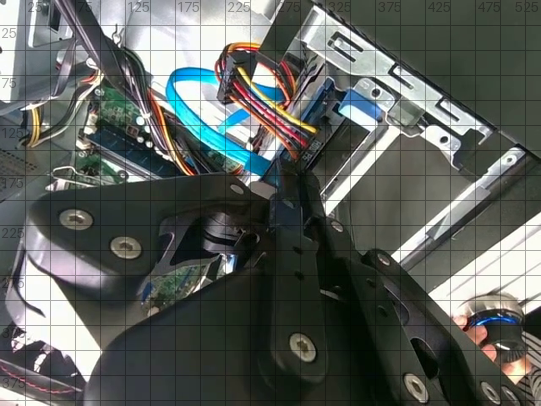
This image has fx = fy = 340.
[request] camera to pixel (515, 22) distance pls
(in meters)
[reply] That's 0.102 m.
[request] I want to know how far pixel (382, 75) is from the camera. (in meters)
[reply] Maybe 0.120 m.
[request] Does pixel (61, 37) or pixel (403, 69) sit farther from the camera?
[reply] I'd go with pixel (61, 37).
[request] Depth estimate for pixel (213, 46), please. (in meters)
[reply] Maybe 0.281 m.
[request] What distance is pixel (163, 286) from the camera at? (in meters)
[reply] It's about 0.430 m away.
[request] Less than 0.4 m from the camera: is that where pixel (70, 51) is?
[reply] Yep.
